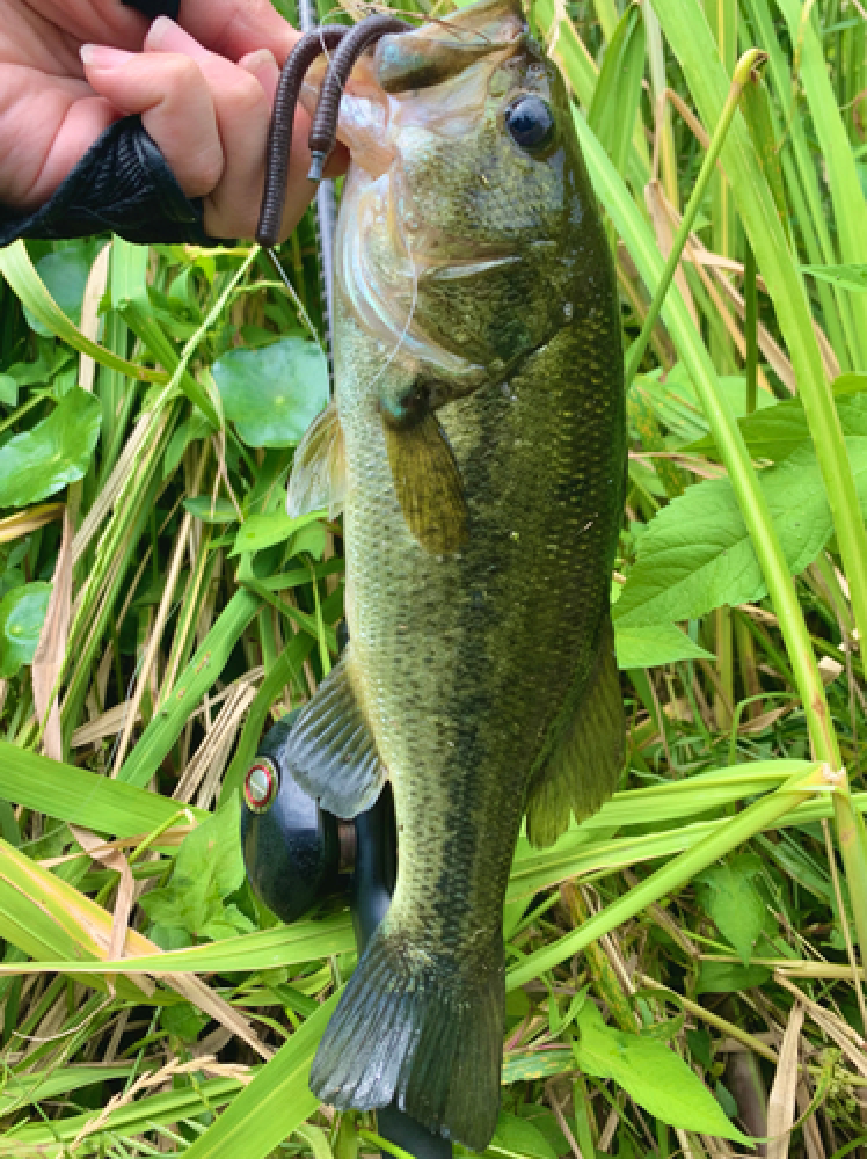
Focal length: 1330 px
Input: Do you know how wide the fishing reel at (314, 844) is in metres?
Output: 0.062 meters
Input: I need to know which of the soft plastic worm lure at (323, 112) and the plant stem at (694, 205) is farther from the camera.
Output: The plant stem
